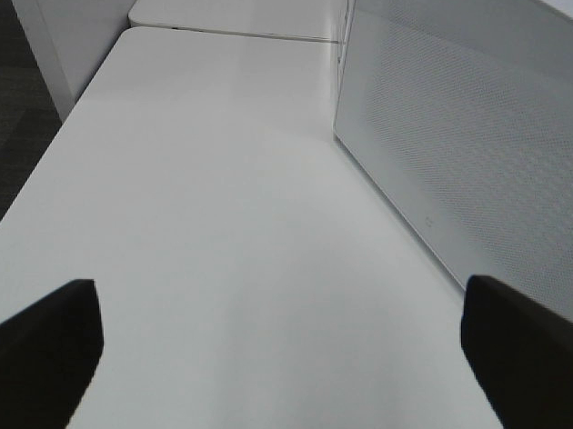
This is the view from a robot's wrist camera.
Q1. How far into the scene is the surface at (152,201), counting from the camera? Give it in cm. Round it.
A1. 46 cm

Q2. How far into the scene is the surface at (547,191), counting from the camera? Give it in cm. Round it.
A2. 28 cm

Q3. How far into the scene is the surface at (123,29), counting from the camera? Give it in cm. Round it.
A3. 72 cm

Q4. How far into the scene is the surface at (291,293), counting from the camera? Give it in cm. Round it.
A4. 40 cm

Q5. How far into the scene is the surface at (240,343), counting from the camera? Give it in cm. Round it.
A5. 37 cm

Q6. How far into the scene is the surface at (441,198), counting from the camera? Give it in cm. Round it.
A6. 39 cm

